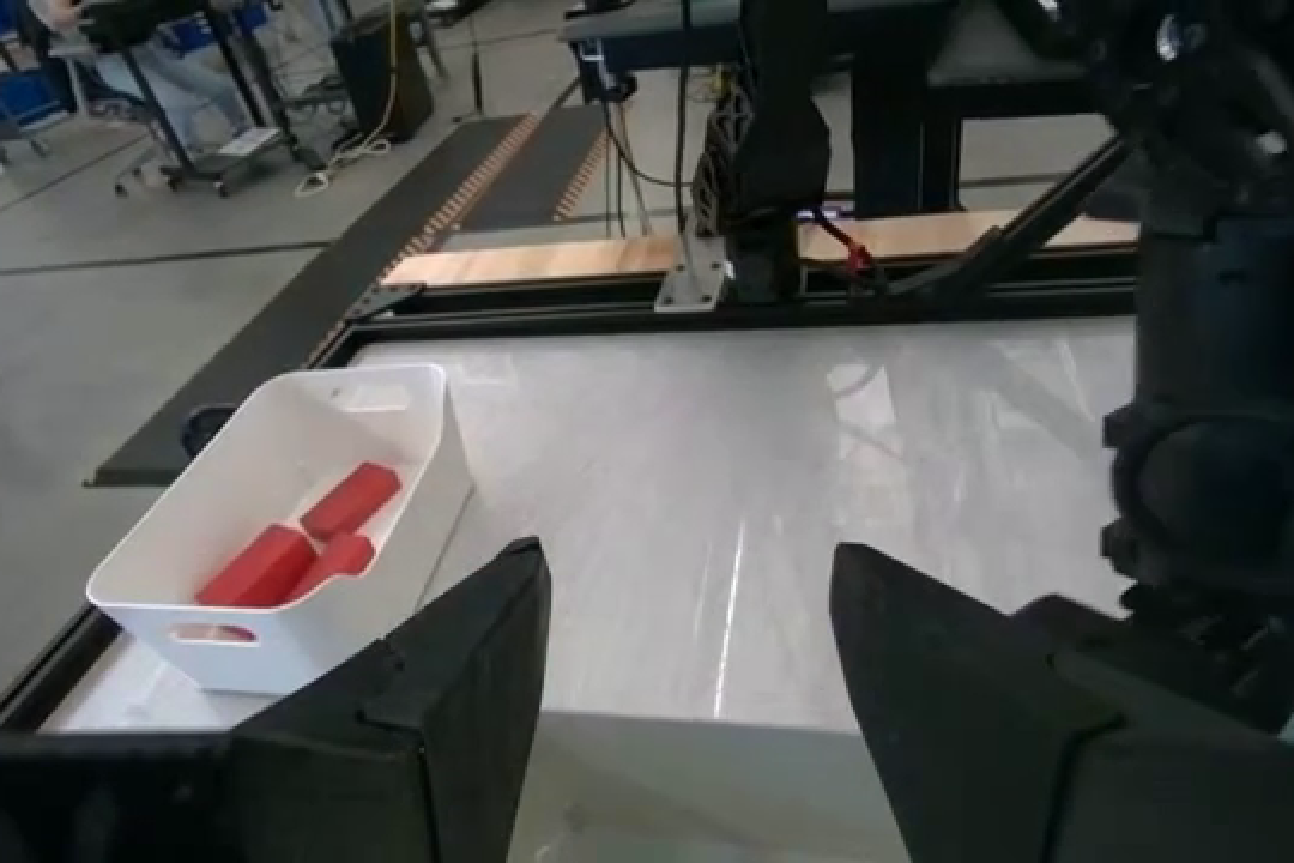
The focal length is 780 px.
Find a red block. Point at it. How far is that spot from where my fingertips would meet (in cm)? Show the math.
Where the fingertips would meet: pixel (694, 574), depth ≈ 11.0 cm
Red block: pixel (358, 499), depth ≈ 50.0 cm
Forward = object depth − fingertip depth = 50.0 − 11.0 = 39.0 cm
Right of the fingertips ≈ -18.1 cm
Down from the fingertips ≈ 2.0 cm
Total distance = √(forward² + right² + down²) = √(39.0² + (-18.1)² + 2.0²) = 43.0 cm
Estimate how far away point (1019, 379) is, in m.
0.50
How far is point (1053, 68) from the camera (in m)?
0.77
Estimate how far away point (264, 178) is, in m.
4.05
